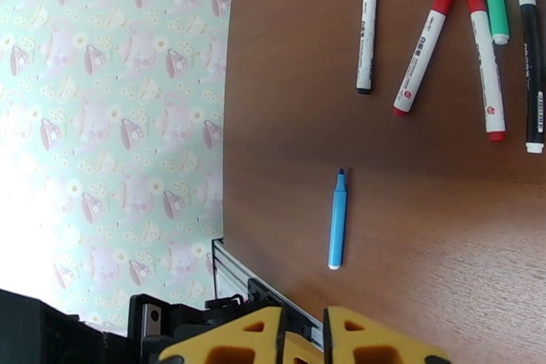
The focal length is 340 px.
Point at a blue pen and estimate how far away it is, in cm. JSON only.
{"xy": [339, 222], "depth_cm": 38.6}
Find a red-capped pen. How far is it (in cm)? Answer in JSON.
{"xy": [424, 50], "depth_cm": 28.3}
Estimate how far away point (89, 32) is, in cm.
57.9
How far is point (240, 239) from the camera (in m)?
0.649
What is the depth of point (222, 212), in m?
0.786
